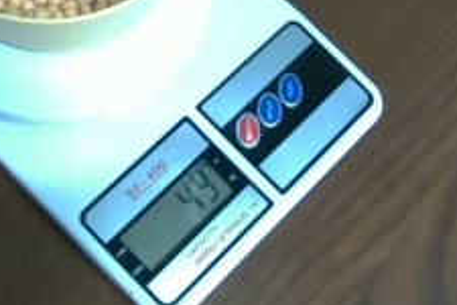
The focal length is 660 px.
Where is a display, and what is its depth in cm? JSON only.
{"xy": [200, 192], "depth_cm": 28.9}
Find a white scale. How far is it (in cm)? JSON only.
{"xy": [167, 131], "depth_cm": 29.3}
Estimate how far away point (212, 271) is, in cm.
27.9
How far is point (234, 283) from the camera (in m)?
0.293
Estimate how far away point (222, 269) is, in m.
0.280
